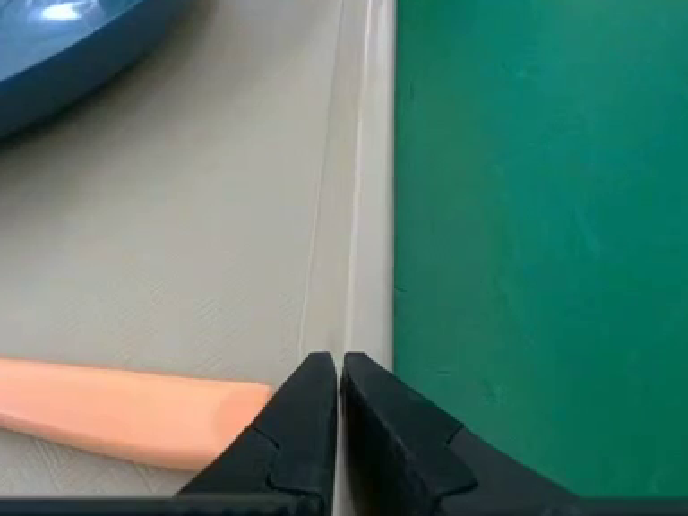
Which is farther out, the spot at (x=40, y=171) or the spot at (x=52, y=404)? -> the spot at (x=40, y=171)
What is the depth separation between the spot at (x=670, y=416) and the spot at (x=244, y=282), the farther of the two in cm? -> 2.2cm
closer to camera: the spot at (x=622, y=74) or the spot at (x=240, y=217)? -> the spot at (x=240, y=217)
What's the distance from my viewpoint to the spot at (x=439, y=206) in cm? -> 18.5cm
